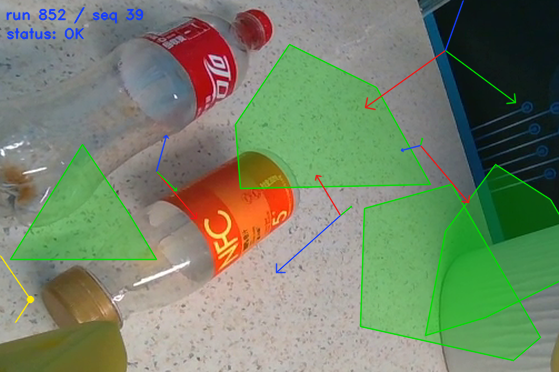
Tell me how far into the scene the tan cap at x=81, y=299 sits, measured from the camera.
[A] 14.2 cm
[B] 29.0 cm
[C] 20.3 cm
C

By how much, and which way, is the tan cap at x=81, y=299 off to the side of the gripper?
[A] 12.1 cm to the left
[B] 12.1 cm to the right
A

